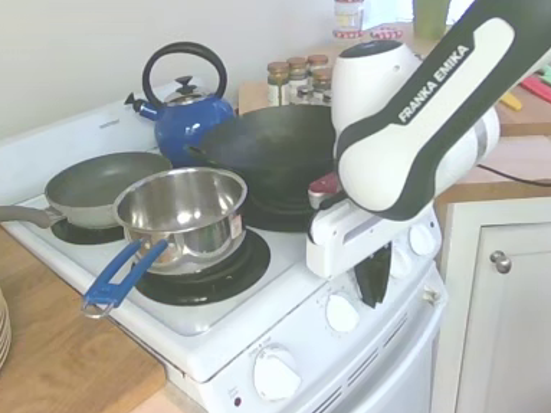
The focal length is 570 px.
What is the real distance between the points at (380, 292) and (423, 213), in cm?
11.7
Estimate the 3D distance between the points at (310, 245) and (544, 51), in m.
0.343
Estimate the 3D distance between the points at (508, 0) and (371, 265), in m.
0.407
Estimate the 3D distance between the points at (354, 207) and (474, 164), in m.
0.149
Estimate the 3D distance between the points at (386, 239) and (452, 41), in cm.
33.9
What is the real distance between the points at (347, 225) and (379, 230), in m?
0.063
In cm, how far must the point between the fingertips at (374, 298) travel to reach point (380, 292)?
1.6
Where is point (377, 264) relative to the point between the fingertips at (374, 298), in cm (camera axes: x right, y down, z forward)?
-0.6, -5.5, -3.6
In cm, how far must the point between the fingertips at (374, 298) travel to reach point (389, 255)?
6.9
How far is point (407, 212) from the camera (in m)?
0.501
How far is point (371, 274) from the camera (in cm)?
70.8
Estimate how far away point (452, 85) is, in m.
0.433
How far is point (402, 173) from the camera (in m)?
0.480
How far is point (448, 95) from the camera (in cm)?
43.8
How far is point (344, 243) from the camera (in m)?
0.647
